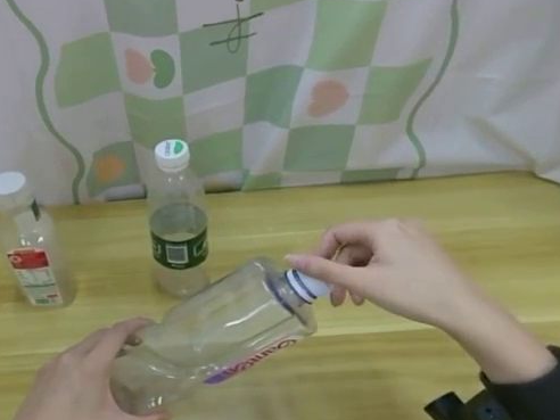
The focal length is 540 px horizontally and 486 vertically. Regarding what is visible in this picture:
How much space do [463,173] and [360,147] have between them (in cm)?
18.2

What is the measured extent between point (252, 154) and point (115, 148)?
0.19 metres

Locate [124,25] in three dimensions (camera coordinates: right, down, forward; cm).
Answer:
(-16.9, -22.6, 57.7)

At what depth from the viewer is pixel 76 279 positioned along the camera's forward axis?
26.01 inches

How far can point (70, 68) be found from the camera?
1.951 ft

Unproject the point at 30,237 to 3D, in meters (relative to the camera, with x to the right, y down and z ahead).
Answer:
(-0.267, 0.034, 0.547)

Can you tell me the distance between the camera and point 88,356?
1.398 ft

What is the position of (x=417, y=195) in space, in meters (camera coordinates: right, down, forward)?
(0.186, -0.023, 0.829)

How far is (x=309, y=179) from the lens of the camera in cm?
81.6

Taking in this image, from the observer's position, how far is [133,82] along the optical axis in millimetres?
630

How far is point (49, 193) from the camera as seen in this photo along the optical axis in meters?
0.74

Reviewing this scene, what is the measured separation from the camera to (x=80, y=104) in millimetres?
641

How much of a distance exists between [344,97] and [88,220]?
39.0 cm

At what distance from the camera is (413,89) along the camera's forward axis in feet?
2.37

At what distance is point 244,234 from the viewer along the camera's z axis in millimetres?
743
